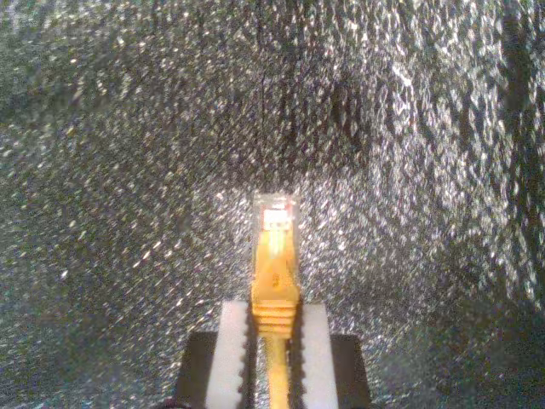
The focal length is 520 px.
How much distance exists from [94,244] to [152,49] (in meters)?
0.122

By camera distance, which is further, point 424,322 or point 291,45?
point 424,322

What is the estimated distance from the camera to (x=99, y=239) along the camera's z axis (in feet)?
1.048

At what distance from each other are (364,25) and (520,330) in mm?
222

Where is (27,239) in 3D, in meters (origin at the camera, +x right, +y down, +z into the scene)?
(-0.153, 0.022, 0.318)

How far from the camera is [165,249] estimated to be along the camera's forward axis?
0.323 metres

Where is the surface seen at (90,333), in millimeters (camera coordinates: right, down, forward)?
(-120, 84, 333)

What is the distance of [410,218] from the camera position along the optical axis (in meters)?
0.324

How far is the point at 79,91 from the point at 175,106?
5.4 cm

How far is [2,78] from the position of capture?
0.295 metres

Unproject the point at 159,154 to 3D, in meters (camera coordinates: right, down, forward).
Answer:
(-0.071, -0.028, 0.308)

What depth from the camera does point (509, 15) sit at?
0.292m

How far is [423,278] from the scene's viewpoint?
33.4 centimetres

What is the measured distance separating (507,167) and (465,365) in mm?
134

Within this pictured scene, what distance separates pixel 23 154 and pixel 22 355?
13.1cm

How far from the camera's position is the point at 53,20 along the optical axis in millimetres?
288

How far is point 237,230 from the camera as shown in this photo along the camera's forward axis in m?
0.322

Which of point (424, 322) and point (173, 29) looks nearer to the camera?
point (173, 29)

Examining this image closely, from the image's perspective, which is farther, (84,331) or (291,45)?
(84,331)

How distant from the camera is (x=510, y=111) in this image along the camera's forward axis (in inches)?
12.09
